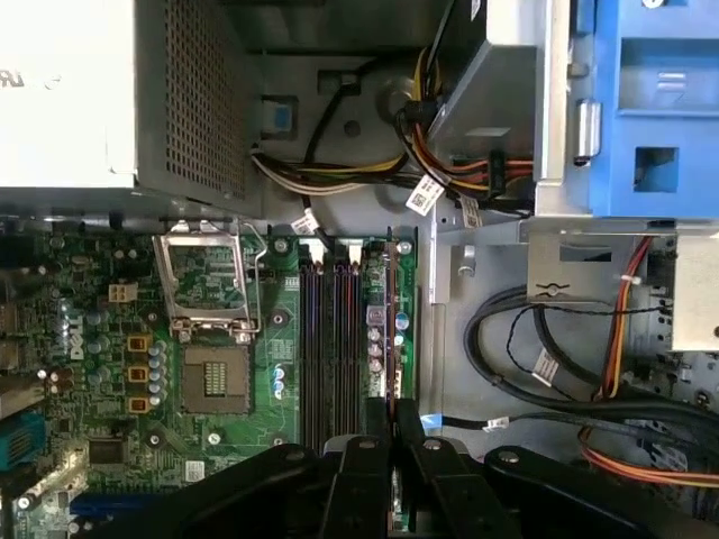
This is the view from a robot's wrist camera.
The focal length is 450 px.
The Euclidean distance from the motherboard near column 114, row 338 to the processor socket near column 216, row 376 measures 7 cm.
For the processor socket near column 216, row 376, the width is 4 cm.
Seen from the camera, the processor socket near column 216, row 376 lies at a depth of 26 cm.
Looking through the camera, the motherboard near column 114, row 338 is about 26 cm away.
